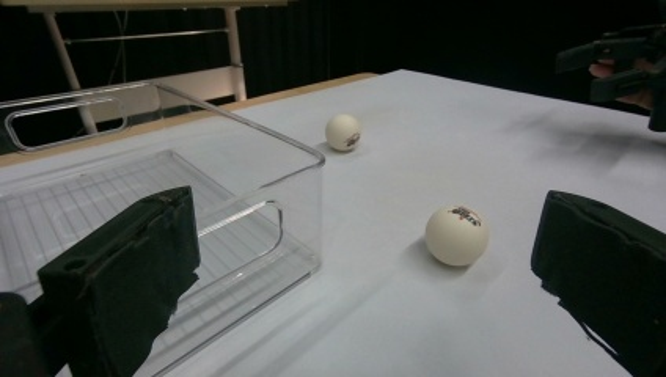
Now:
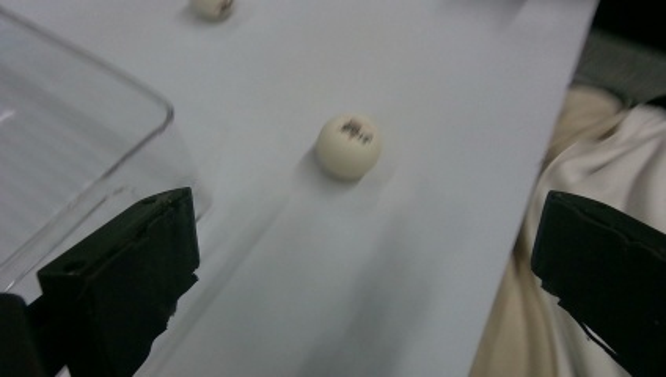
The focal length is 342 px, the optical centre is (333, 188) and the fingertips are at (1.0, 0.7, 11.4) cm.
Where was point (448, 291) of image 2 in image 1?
out of view
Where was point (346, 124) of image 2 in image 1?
[455, 209]
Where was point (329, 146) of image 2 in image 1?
[438, 229]
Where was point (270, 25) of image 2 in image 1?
[386, 158]
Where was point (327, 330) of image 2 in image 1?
out of view
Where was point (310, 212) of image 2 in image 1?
[414, 291]
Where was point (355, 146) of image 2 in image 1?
[465, 227]
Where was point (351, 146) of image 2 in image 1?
[461, 226]
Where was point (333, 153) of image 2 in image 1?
[443, 234]
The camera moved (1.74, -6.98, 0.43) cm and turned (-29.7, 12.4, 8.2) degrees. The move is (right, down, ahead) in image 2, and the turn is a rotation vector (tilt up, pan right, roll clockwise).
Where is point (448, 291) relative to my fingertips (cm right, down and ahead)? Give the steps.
In image 1: out of view, so can't triangulate
Estimated depth ≈ 19.5 cm
Right of the camera = (x - centre x) * depth / focal length = (448 - 333) * 19.5 / 342 = 6.6 cm
Down from the camera = (y - centre y) * depth / focal length = (291 - 188) * 19.5 / 342 = 5.9 cm
Offset = (right, down, depth) - fingertips = (6.6, 5.9, 19.5) - (1.0, 0.7, 11.4) = (5.6, 5.2, 8.1) cm
Would closing now pinch that exact spot? no
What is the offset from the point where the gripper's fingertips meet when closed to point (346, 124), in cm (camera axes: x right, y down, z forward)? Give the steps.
In image 1: (455, 209)
Lens distortion: small
With the camera's turn undone = (455, 209) rotated by (29.7, -12.4, -8.2) degrees = (373, 9)
Parallax in y = 9 - 124 = -115 px
Pixels from centre = 9 - 188 = -179 px
Depth = (focal length * move down - pixels from centre * move ahead) / parallax = (342 * (-6.98) - (-179) * 0.43) / (-115) = (-2387.16 - (-76.97)) / (-115) = -2310.19 / (-115) = 20.1 cm
Right of the camera = (x - centre x) * depth / focal length = (346 - 333) * 20.1 / 342 = 0.8 cm
Down from the camera = (y - centre y) * depth / focal length = (124 - 188) * 20.1 / 342 = -3.8 cm
Offset = (right, down, depth) - fingertips = (0.8, -3.8, 20.1) - (1.0, 0.7, 11.4) = (-0.2, -4.5, 8.7) cm
Would closing now pinch that exact spot? no
